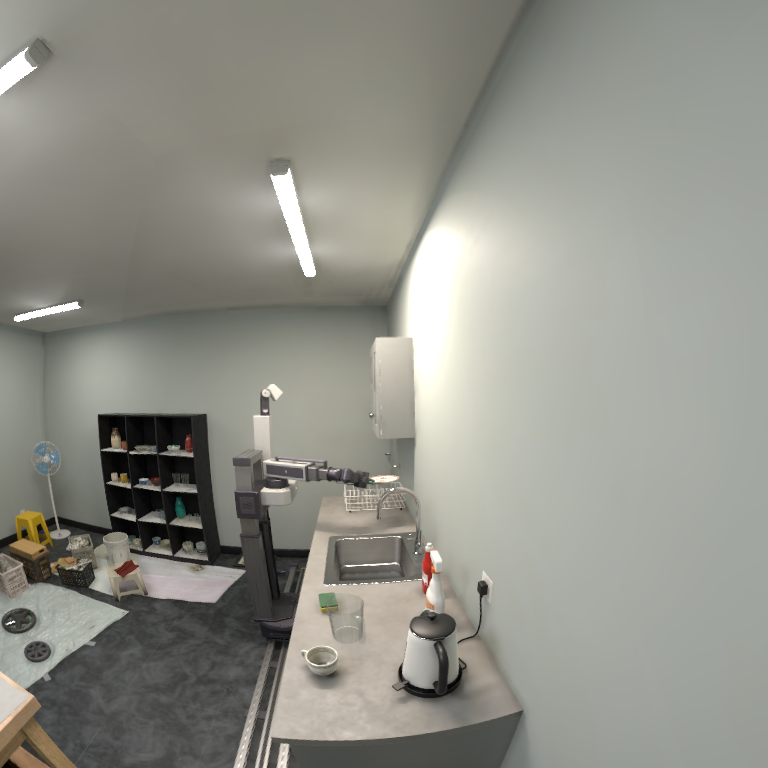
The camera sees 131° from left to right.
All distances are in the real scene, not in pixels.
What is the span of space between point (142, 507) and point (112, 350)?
1.805 m

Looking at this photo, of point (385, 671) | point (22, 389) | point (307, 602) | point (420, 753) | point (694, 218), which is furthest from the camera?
point (22, 389)

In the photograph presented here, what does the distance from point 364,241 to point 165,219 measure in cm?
111.7

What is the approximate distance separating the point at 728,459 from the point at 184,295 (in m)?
3.228

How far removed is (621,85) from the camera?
10.41 inches

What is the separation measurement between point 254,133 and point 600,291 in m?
1.129

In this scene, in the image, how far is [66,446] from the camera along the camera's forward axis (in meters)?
2.869

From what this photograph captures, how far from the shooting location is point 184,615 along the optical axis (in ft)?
6.136

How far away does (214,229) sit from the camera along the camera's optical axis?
150.1 centimetres

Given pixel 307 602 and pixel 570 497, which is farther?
pixel 307 602

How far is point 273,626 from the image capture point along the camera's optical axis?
1.687 metres

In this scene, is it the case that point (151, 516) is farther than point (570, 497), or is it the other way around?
point (151, 516)

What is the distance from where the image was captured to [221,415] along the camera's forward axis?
312.8 centimetres

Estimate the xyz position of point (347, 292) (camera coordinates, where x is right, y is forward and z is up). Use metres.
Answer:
(-0.317, 2.847, 0.796)

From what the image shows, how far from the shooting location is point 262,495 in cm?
179.7

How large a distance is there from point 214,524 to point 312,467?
2.080m

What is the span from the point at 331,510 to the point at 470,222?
197.7cm

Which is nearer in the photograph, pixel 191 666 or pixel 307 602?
pixel 307 602

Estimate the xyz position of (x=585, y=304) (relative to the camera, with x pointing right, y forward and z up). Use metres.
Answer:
(0.335, 0.481, 0.132)

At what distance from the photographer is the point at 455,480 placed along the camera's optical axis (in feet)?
3.985

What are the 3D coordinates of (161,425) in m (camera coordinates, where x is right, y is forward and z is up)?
(-2.206, 2.825, -0.412)

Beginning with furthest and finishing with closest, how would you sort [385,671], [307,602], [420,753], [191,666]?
1. [191,666]
2. [307,602]
3. [385,671]
4. [420,753]

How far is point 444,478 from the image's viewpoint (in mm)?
1364
